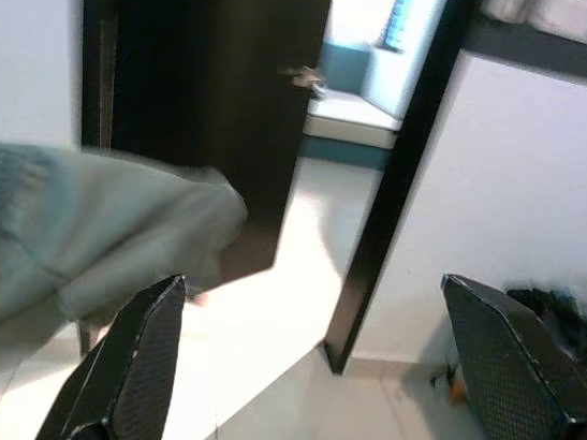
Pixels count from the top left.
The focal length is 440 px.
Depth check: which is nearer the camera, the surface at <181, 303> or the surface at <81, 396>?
The surface at <81, 396> is in front.

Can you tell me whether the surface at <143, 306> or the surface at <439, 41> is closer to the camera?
Closer: the surface at <143, 306>

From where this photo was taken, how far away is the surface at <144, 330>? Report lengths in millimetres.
Close to 83 mm.

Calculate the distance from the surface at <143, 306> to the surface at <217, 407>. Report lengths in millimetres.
Looks like 1177 mm.

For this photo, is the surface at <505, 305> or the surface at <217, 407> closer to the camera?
The surface at <505, 305> is closer to the camera.

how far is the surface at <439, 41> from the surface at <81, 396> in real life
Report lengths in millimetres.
Best guess: 1132 mm.

